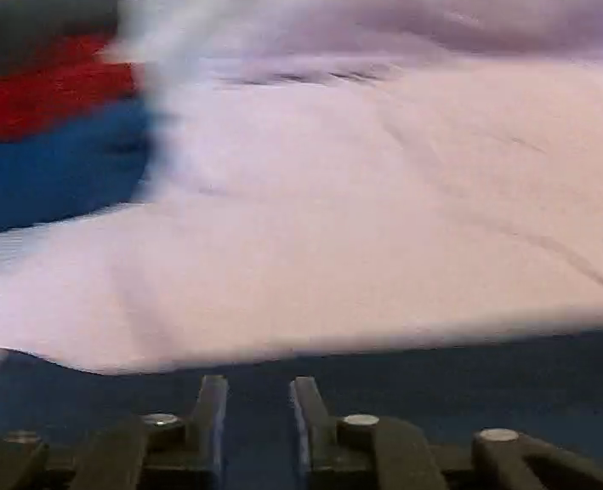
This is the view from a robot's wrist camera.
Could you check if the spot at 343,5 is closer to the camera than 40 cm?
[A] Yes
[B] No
[B] No
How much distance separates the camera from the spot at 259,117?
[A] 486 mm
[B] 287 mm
[A] 486 mm
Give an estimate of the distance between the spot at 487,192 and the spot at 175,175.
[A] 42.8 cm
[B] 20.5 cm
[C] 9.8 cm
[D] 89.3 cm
[B] 20.5 cm
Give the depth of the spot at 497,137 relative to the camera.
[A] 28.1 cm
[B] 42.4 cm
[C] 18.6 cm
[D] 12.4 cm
[B] 42.4 cm
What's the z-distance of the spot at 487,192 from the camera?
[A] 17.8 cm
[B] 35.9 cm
[B] 35.9 cm
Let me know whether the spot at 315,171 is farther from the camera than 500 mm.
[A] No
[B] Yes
[A] No
